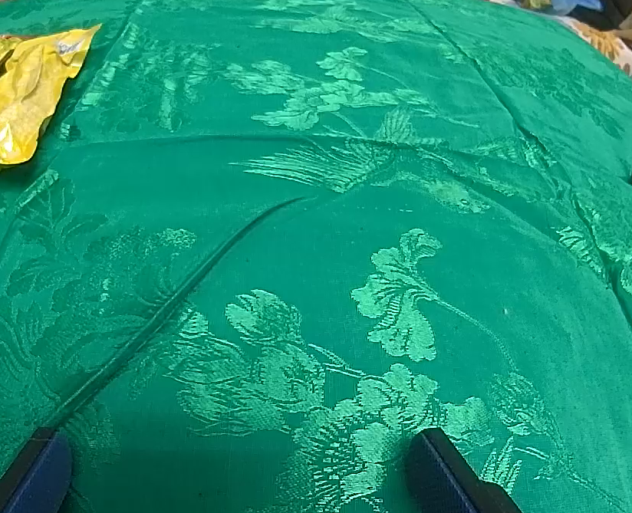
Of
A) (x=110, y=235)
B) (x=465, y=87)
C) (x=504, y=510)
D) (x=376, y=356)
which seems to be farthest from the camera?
(x=465, y=87)

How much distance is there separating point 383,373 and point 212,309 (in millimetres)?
54

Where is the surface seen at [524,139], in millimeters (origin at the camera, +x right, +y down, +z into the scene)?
(117, -66, 240)

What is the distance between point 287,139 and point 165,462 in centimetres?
14.7

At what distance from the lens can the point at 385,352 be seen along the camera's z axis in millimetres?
137

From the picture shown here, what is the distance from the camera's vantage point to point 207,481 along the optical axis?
0.10 metres

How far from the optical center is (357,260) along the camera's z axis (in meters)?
0.16

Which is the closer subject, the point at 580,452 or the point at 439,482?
the point at 439,482

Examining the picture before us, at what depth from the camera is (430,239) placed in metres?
0.17

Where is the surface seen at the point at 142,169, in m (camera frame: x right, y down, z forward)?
(-0.070, -0.037, 0.184)

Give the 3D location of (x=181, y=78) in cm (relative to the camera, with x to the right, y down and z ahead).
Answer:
(-7.1, -10.1, 24.5)

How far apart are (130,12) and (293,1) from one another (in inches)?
5.35

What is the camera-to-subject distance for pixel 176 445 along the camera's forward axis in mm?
110

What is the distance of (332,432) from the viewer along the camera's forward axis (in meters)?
0.12

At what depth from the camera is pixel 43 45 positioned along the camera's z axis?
0.24 meters

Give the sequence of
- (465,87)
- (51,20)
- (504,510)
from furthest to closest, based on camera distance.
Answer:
(51,20) → (465,87) → (504,510)

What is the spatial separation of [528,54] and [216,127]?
0.30 meters

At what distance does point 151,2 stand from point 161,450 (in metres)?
0.38

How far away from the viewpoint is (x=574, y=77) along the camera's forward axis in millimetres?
342

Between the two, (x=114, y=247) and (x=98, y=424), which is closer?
(x=98, y=424)

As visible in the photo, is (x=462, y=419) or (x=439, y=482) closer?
(x=439, y=482)

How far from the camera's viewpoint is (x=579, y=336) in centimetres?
15.0

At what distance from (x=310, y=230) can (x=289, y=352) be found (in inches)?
2.00
